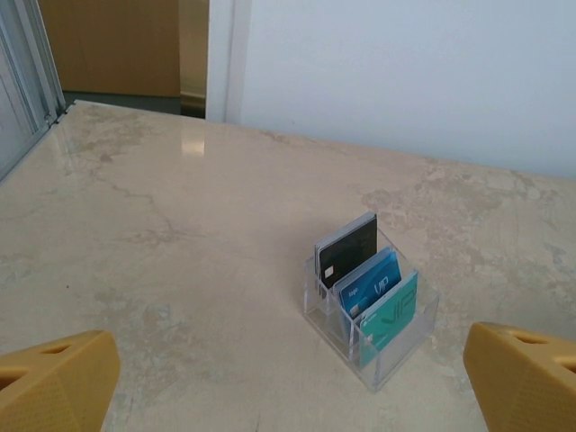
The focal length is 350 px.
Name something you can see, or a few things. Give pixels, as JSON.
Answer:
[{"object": "clear card stand", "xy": [371, 301]}]

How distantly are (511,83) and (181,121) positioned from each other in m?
0.564

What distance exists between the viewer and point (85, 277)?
0.343 meters

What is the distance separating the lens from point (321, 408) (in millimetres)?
296

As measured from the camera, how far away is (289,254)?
0.411 m

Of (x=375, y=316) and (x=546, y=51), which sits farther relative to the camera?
(x=546, y=51)

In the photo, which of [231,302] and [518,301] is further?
[518,301]

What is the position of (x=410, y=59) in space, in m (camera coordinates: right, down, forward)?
(0.209, -0.254, 0.576)

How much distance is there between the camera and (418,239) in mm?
468

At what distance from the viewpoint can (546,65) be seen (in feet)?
1.886

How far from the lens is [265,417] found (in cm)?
28.4

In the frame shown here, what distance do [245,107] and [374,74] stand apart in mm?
237

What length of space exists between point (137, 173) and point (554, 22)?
0.656 m

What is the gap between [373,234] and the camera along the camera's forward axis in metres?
0.364

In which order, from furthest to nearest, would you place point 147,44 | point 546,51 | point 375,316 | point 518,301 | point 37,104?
1. point 147,44
2. point 546,51
3. point 37,104
4. point 518,301
5. point 375,316

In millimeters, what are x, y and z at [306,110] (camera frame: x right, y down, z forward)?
(41, -191, 648)

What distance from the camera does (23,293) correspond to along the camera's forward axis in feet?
1.052

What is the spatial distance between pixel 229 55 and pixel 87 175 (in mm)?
303
